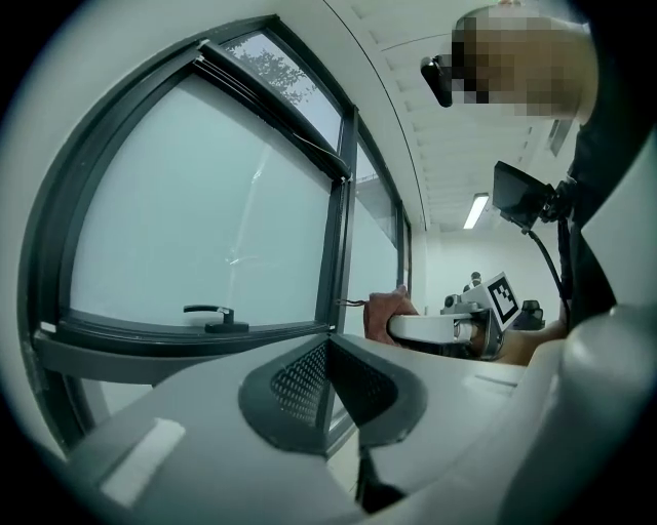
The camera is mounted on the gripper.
- If I'm looking through this camera, how far away is the surface at [307, 299]? A rough figure will do.
- about 65 centimeters
- How far away from the viewer does the surface at [436, 161] sit? A rough figure will do.
- about 158 centimeters
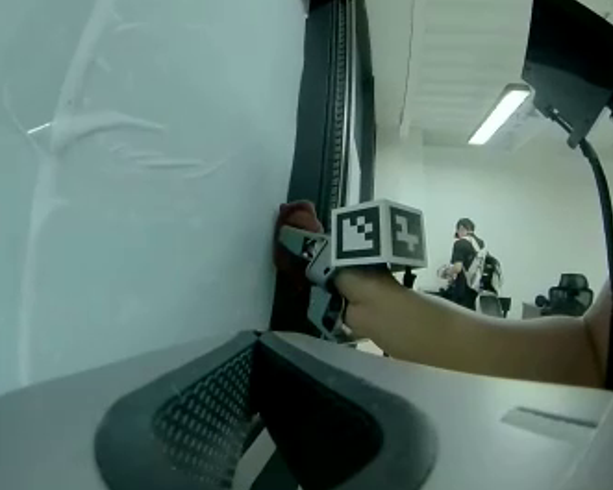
- If I'm looking through this camera, how far away is the surface at [408, 145]? A rough figure will do.
- about 353 centimeters
- How far away from the viewer does the surface at [345, 215] sit? A rough figure will do.
- about 30 centimeters
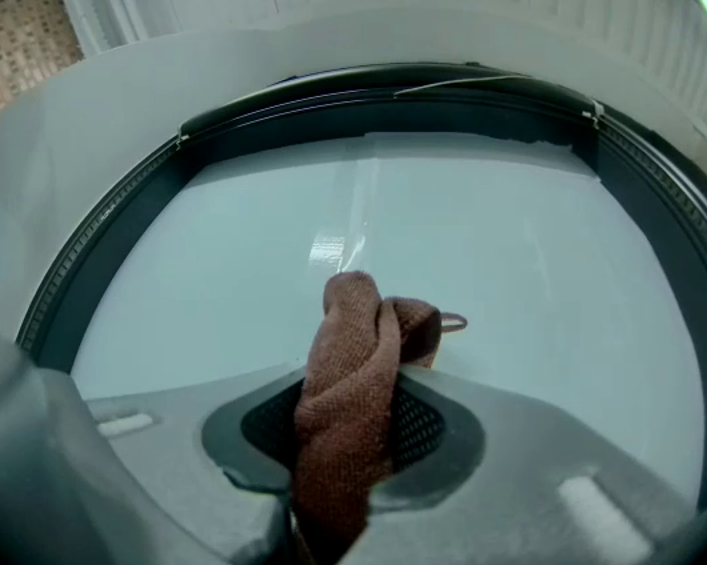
- If I'm looking through this camera, how far away is the surface at [192, 241]? A rough figure will do.
- about 21 centimeters
- How far away from the viewer does the surface at [202, 289] sit? A rough figure will do.
- about 17 centimeters
